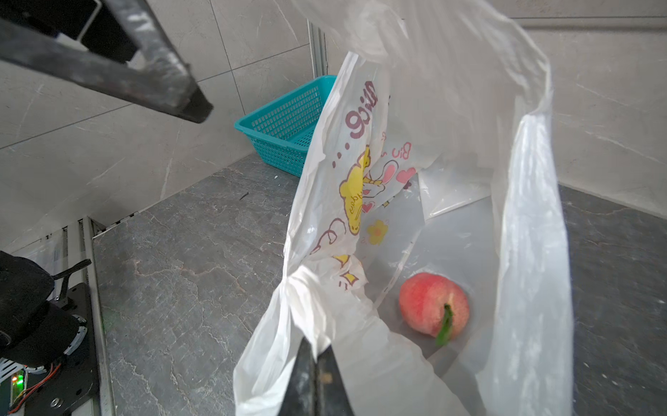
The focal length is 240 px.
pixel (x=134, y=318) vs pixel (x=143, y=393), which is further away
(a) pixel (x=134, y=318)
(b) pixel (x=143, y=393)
(a)
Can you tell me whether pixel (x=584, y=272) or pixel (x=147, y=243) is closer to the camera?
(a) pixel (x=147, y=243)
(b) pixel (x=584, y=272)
(b)
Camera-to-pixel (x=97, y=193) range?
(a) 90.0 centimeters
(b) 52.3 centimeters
(b)
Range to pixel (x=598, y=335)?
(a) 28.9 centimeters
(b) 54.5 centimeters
(a)
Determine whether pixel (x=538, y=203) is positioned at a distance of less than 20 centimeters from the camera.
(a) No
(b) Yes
(b)
